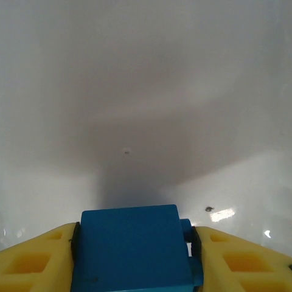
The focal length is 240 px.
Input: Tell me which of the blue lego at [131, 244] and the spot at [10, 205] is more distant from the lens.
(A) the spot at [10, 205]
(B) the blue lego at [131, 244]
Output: A
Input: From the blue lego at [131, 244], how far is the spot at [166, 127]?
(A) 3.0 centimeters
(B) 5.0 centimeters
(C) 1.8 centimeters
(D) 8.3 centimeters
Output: B
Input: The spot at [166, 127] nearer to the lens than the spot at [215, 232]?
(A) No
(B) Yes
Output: A
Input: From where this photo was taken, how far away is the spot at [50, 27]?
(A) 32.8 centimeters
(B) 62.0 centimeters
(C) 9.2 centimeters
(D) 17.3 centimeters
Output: C
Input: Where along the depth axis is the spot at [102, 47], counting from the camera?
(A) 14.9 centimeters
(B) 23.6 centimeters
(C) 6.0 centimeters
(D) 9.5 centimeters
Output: D
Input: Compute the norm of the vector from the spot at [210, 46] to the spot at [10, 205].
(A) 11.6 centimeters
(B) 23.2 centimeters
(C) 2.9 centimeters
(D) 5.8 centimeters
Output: A
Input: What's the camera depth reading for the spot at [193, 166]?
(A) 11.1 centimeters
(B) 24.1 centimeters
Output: A
